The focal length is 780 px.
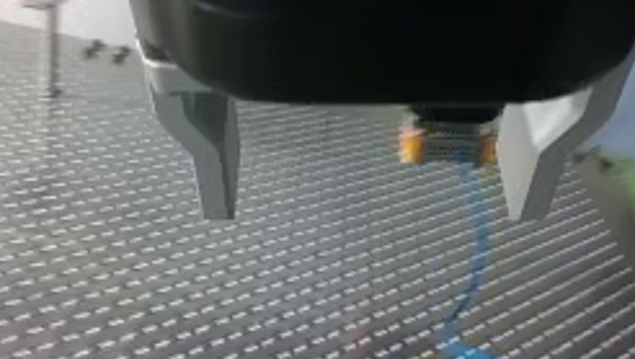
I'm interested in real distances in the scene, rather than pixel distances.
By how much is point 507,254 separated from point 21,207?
369mm

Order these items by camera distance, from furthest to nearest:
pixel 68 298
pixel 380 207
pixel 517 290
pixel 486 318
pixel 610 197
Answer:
pixel 610 197
pixel 380 207
pixel 517 290
pixel 486 318
pixel 68 298

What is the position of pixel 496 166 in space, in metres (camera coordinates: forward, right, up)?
(0.778, 0.178, 0.013)

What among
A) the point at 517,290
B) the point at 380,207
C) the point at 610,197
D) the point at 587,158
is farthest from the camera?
the point at 587,158

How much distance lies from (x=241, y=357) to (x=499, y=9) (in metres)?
0.40

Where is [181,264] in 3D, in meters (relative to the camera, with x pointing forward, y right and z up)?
(0.528, -0.091, -0.057)

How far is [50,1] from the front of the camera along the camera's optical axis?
706mm

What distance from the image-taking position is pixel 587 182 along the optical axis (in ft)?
2.61

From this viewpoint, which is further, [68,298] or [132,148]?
[132,148]

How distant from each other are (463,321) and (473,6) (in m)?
0.47

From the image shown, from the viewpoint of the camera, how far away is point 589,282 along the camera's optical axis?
0.62 meters

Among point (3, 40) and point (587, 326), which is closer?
point (587, 326)

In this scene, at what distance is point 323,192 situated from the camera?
2.161 feet

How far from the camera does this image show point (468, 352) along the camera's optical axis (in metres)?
0.51

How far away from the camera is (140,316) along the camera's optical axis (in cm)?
47.4

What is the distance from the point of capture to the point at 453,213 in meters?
0.67

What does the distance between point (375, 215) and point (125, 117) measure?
0.25 meters

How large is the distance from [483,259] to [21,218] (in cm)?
34.3

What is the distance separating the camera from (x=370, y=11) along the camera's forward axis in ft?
0.27

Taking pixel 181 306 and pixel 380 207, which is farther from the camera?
pixel 380 207

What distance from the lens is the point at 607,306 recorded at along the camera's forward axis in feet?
1.94

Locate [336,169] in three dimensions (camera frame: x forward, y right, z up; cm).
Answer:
(70.3, 1.7, 0.9)

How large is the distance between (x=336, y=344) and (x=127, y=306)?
13.0 cm
